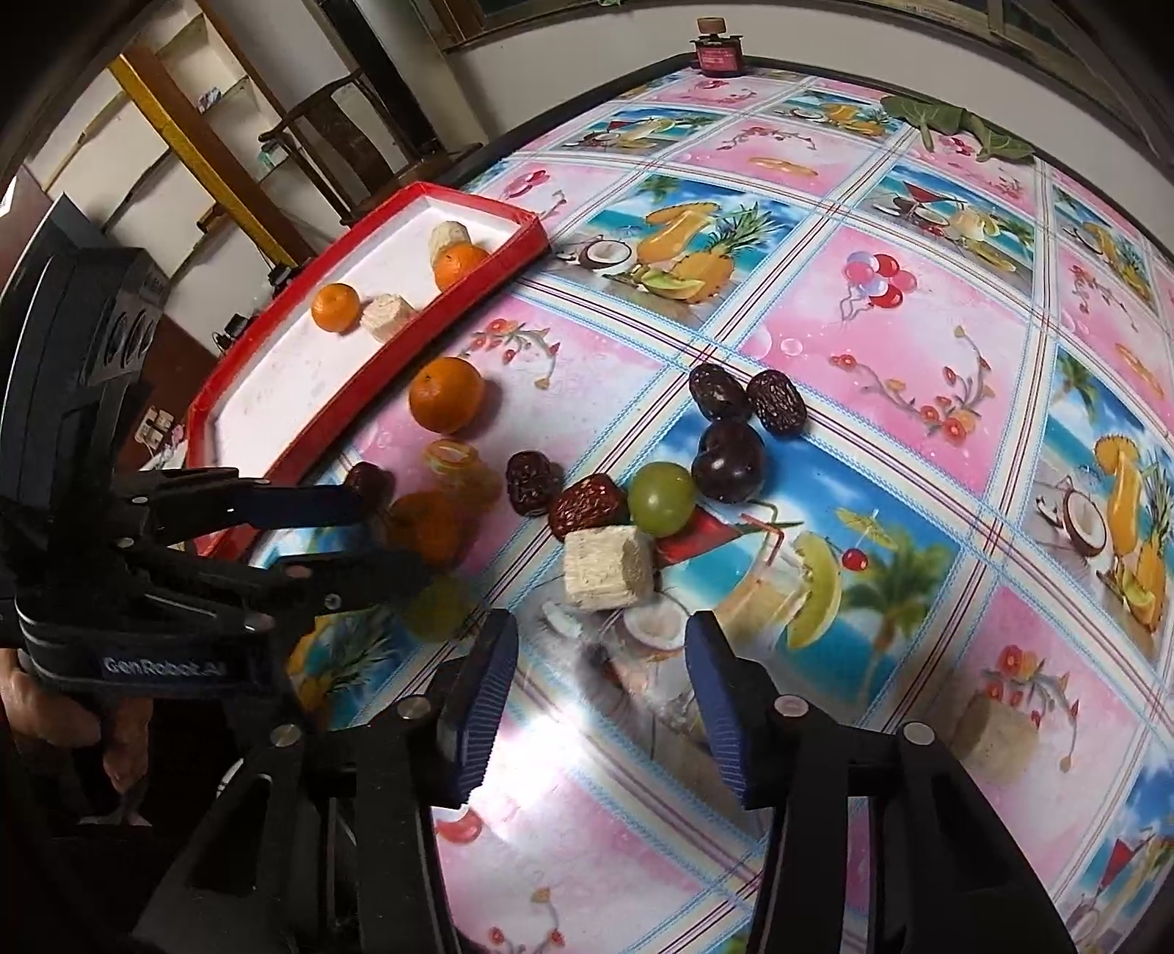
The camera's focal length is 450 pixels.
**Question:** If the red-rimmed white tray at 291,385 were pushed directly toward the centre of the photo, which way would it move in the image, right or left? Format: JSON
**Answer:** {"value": "right"}

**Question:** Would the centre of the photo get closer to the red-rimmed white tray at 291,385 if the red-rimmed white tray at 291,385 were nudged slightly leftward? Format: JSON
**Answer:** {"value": "no"}

